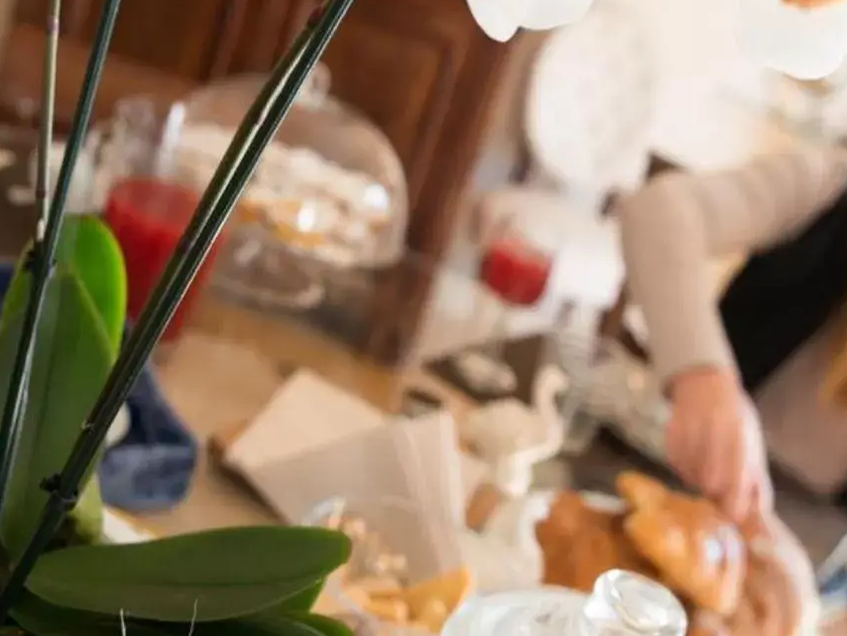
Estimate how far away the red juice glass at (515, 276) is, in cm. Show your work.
Edge pixels: (480, 255), (546, 291)
Physical size ≈ 10.0 cm
Size in the image = sqrt((546 - 480)^2 + (291 - 255)^2) = 75 px
Focal length ≈ 1390 px
Depth = focal length * physical size / size in the image = 1390 * 10.0 / 75 = 185.3 cm
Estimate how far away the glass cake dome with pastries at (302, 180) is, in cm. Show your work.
Edge pixels: (317, 66), (316, 305)
Physical size ≈ 28.5 cm
Size in the image = sqrt((317 - 316)^2 + (305 - 66)^2) = 239 px
Depth = focal length * physical size / size in the image = 1390 * 28.5 / 239 = 165.8 cm
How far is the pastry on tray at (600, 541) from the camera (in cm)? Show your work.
Edge pixels: (541, 571), (652, 571)
Physical size ≈ 7.7 cm
Size in the image = 652 - 541 = 111 px
Depth = focal length * physical size / size in the image = 1390 * 7.7 / 111 = 96.4 cm
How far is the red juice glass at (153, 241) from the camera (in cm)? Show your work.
Edge pixels: (131, 176), (173, 339)
Physical size ≈ 14.5 cm
Size in the image = sqrt((173 - 131)^2 + (339 - 176)^2) = 168 px
Depth = focal length * physical size / size in the image = 1390 * 14.5 / 168 = 120.0 cm
